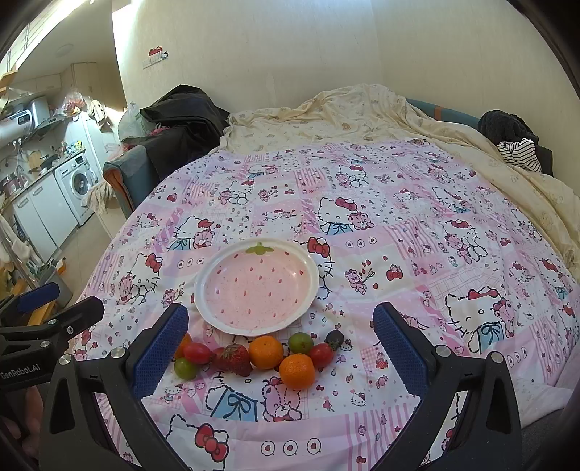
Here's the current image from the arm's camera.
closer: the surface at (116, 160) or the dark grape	the dark grape
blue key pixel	not visible
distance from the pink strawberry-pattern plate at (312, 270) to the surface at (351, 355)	14.8 centimetres
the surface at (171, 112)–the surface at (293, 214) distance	108.1 centimetres
